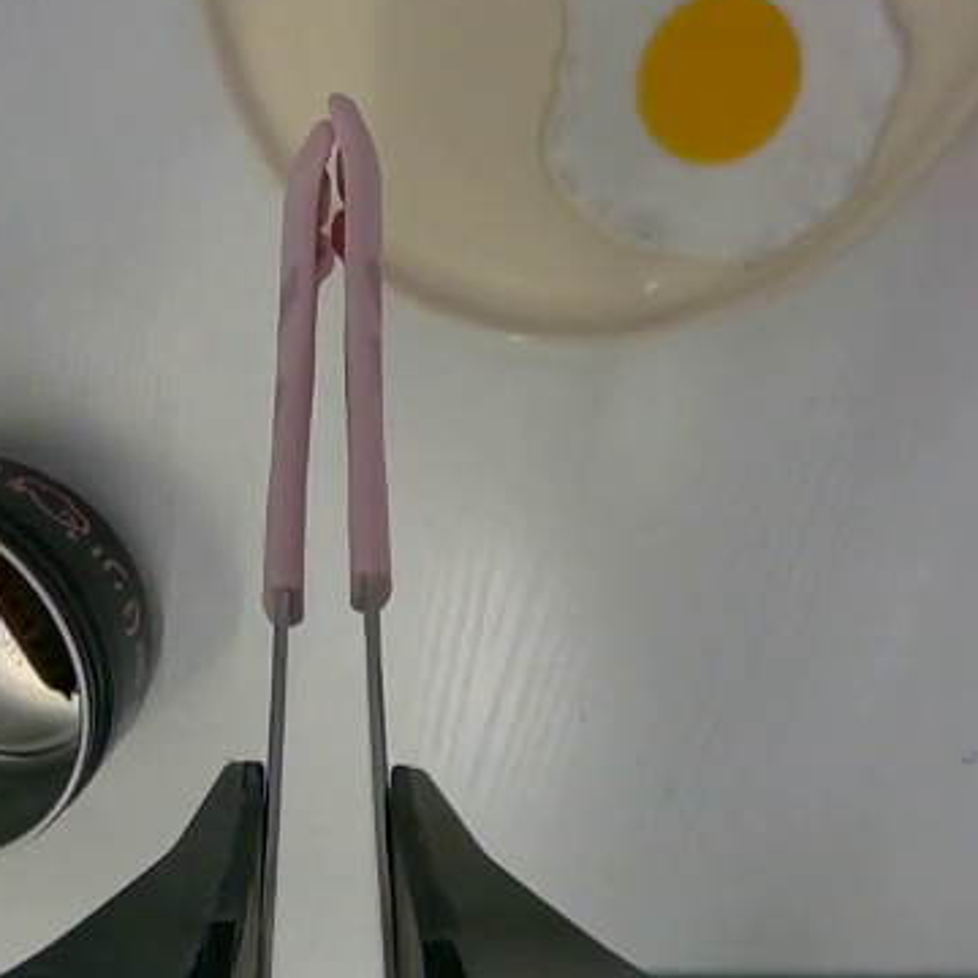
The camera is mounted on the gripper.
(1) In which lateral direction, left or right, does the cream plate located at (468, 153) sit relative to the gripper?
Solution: right
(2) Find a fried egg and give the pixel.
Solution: (723, 93)
